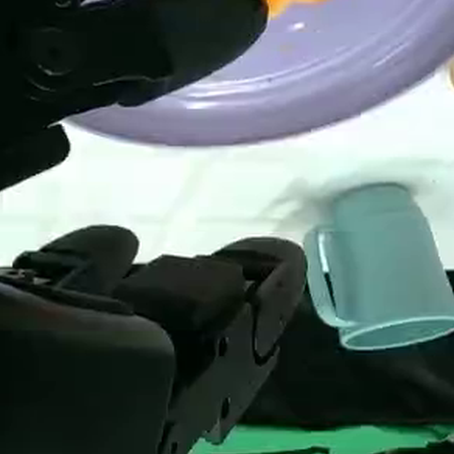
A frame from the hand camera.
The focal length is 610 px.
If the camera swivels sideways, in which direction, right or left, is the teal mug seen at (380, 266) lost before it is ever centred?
left
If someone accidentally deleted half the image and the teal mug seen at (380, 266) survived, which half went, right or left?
left
